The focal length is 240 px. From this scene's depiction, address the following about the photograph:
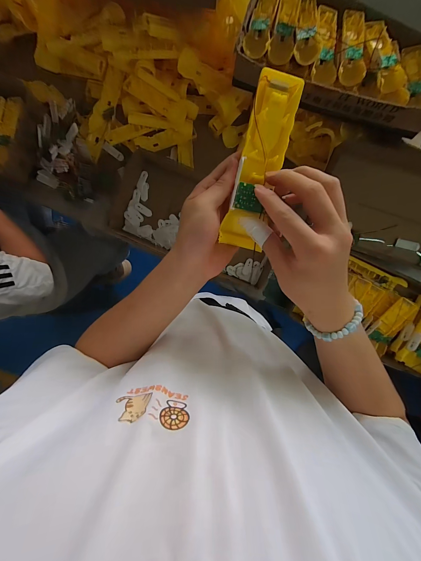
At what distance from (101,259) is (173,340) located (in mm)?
677

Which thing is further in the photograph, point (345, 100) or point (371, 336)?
point (371, 336)

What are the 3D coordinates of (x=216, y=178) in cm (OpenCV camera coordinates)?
(0.6, -10.4, 24.9)

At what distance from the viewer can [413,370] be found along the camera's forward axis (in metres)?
0.638

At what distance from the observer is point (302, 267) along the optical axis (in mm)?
209

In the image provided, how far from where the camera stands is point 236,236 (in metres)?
0.278

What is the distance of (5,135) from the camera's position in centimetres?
60.0

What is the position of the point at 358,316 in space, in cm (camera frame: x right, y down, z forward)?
(15.3, 3.7, 25.0)

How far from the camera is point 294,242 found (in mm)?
204

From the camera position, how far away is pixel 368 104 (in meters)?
0.471

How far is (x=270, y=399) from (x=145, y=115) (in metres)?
0.702

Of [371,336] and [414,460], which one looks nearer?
[414,460]

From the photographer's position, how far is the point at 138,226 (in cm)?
66.4

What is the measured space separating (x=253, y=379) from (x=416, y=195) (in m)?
0.627

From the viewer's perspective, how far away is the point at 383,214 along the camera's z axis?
609mm

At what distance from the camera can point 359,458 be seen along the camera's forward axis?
0.721 ft

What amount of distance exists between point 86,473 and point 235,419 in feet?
0.384

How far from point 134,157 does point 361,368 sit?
658 mm

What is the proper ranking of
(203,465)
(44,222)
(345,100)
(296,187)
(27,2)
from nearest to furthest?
(203,465) → (296,187) → (345,100) → (27,2) → (44,222)

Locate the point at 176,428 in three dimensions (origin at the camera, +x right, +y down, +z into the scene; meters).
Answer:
(-0.028, 0.118, 0.194)

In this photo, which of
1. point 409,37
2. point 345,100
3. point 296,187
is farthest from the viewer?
point 409,37

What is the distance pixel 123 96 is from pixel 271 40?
37.8 cm

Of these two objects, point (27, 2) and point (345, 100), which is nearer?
point (345, 100)
